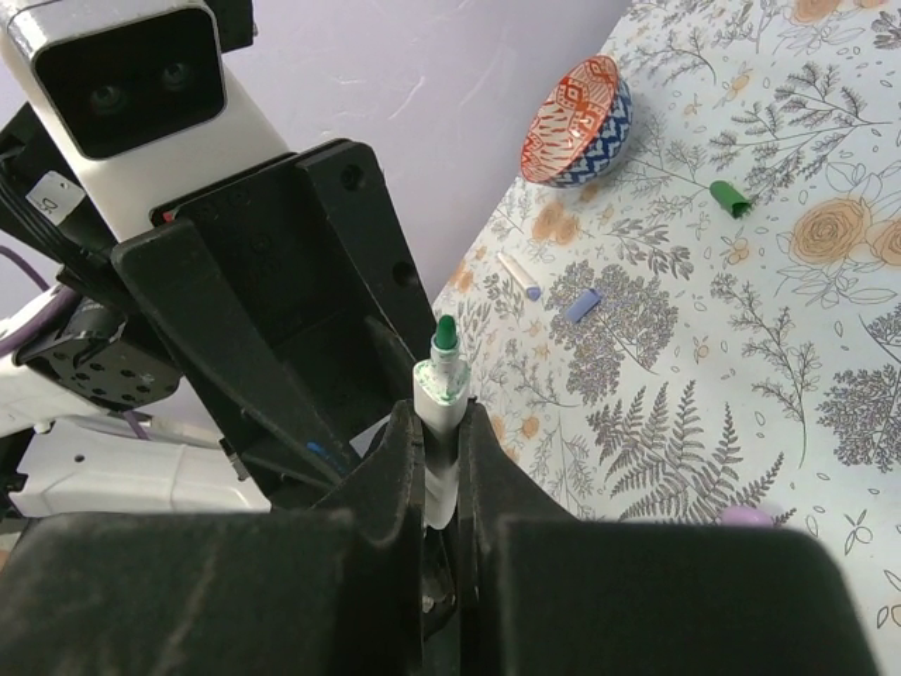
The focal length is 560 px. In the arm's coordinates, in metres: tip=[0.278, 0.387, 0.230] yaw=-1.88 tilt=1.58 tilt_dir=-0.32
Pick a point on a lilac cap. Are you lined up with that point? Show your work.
Lilac cap: at (582, 302)
Where the gripper would land if it went straight down: (842, 570)
Gap right in the picture ≈ -0.093 m
Gap up in the picture ≈ 0.235 m
Picture right, in the arm's axes = (cos(yaw), sin(yaw)) = (cos(-1.88), sin(-1.88)) = (-0.304, -0.953)
Picture up, in the arm's axes = (-sin(yaw), cos(yaw)) = (0.953, -0.304)
Move = gap right × picture right + gap up × picture up = -0.093 × (-0.304, -0.953) + 0.235 × (0.953, -0.304) = (0.252, 0.017) m
Target = tip + move = (0.278, 0.387) + (0.252, 0.017) = (0.530, 0.404) m
Distance to move = √(0.252² + 0.017²) = 0.253 m
Lined up (within 0.02 m)? 0.253 ≥ 0.02, so no
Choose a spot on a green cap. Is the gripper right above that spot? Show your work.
Green cap: at (728, 196)
Where the gripper would land if it went straight down: (842, 570)
Gap right in the picture ≈ 0.037 m, after correcting for the viewing angle (in raw pixels, the point is left of the landing spot)
Gap up in the picture ≈ 0.225 m
Picture right, in the arm's axes = (cos(yaw), sin(yaw)) = (cos(-1.88), sin(-1.88)) = (-0.304, -0.953)
Picture up, in the arm's axes = (-sin(yaw), cos(yaw)) = (0.953, -0.304)
Move = gap right × picture right + gap up × picture up = 0.037 × (-0.304, -0.953) + 0.225 × (0.953, -0.304) = (0.203, -0.104) m
Target = tip + move = (0.278, 0.387) + (0.203, -0.104) = (0.481, 0.283) m
Distance to move = √(0.203² + (-0.104)²) = 0.228 m
Lined up (within 0.02 m)? 0.228 ≥ 0.02, so no
